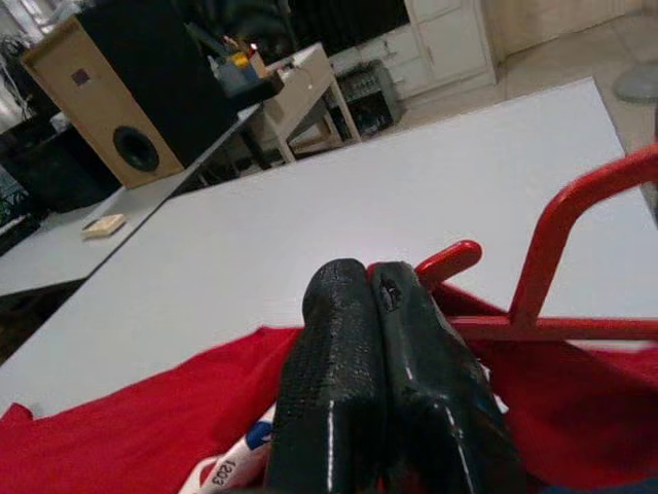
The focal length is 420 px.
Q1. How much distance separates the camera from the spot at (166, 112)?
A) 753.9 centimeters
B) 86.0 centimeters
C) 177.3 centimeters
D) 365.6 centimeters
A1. B)

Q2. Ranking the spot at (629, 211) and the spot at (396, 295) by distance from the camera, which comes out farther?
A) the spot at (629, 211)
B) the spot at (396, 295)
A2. A)

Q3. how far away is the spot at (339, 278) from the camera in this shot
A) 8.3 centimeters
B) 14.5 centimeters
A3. A)

